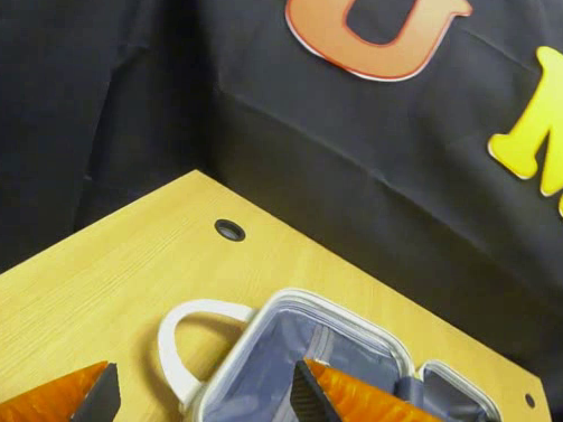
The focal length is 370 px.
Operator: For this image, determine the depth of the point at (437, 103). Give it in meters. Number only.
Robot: 0.542
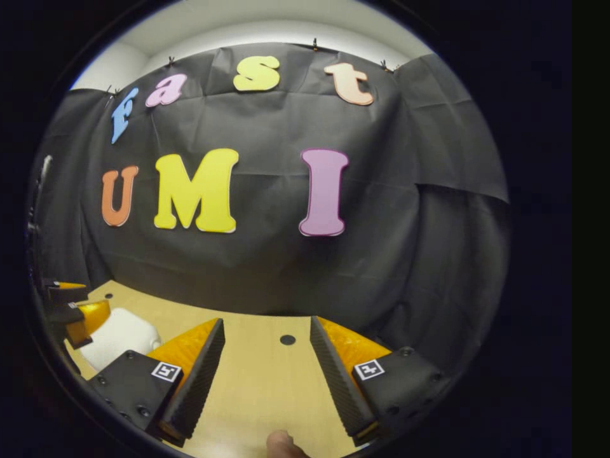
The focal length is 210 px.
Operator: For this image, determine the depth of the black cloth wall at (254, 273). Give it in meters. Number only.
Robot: 0.689
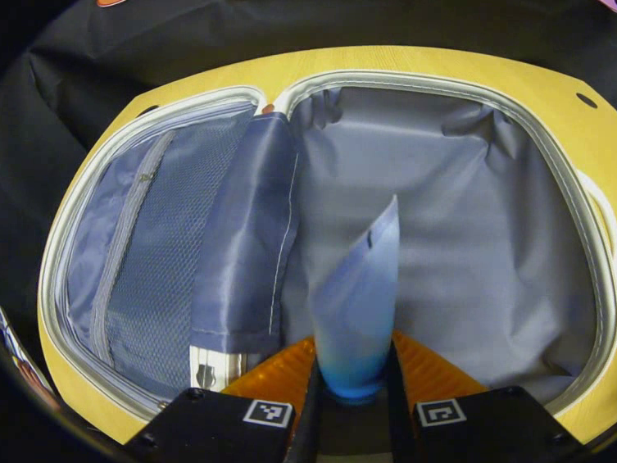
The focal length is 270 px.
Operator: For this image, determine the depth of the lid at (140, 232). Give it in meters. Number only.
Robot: 0.159
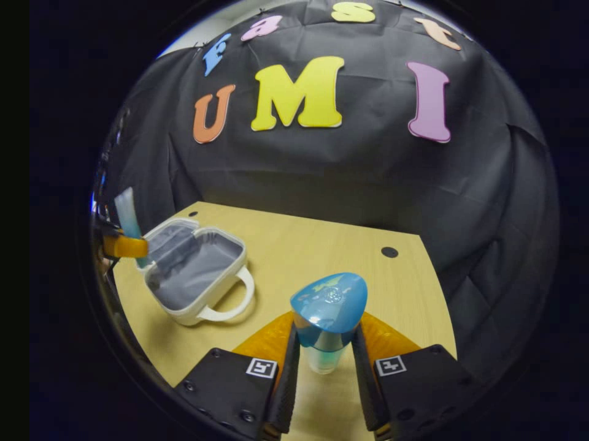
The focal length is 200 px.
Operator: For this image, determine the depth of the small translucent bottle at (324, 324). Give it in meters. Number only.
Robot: 0.083
